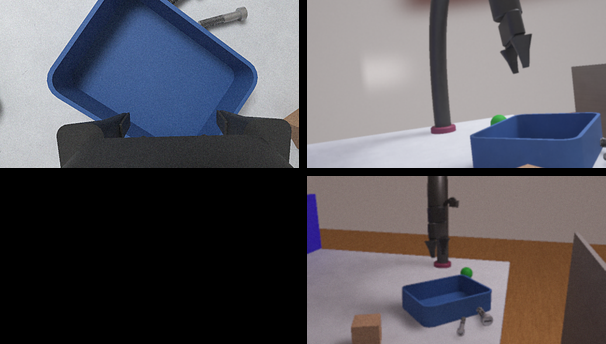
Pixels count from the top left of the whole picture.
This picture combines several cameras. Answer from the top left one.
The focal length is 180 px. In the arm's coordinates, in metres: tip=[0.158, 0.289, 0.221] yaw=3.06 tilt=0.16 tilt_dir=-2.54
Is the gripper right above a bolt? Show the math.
Bolt: at (225, 18)
Going straight down, the gripper lands at: (160, 92)
Offset right in the image ~ 0.122 m
Offset up in the image ~ 0.134 m
Image right, in the arm's axes = (cos(yaw), sin(yaw)) = (cos(3.06), sin(3.06)) = (-0.997, 0.082)
Image up, in the arm's axes = (-sin(yaw), cos(yaw)) = (-0.082, -0.997)
Move = offset right * image right + offset up * image up = 0.122 * (-0.997, 0.082) + 0.134 * (-0.082, -0.997) = (-0.133, -0.124) m
Goal = tip + move = (0.158, 0.289) + (-0.133, -0.124) = (0.025, 0.165) m
Distance to move = sqrt((-0.133)**2 + (-0.124)**2) = 0.182 m
Lined up (within 0.02 m)? 0.182 >= 0.02, so no
